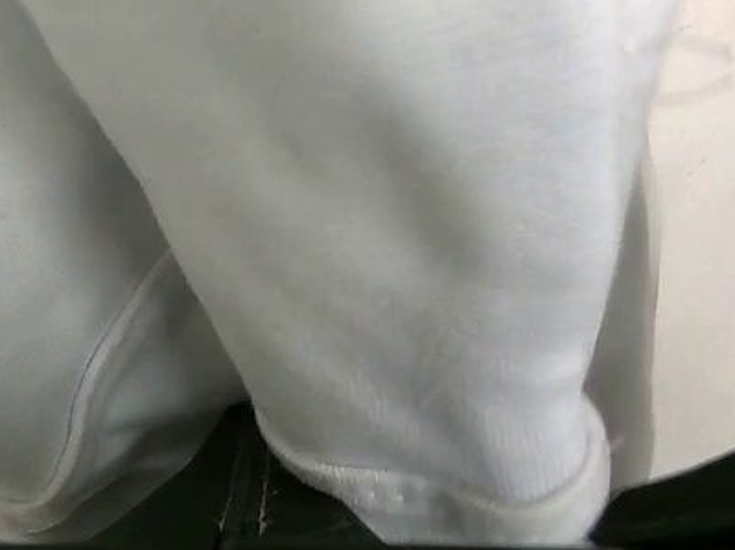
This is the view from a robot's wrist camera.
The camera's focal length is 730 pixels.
the surface at (94, 289) camera range ... 120 mm
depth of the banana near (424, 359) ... can't see any banana
estimated 3D distance, the clothing near (354, 170) to the surface at (402, 225) ... 9 mm
